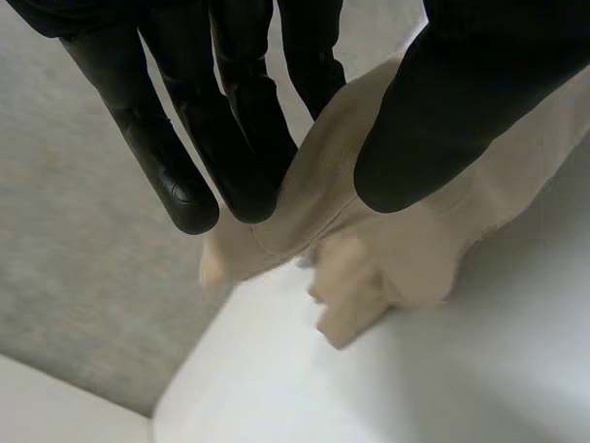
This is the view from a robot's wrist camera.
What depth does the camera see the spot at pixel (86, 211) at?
67.4 centimetres.

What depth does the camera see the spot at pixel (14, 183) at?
62.9 centimetres.

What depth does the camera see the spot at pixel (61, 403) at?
62.0 centimetres.

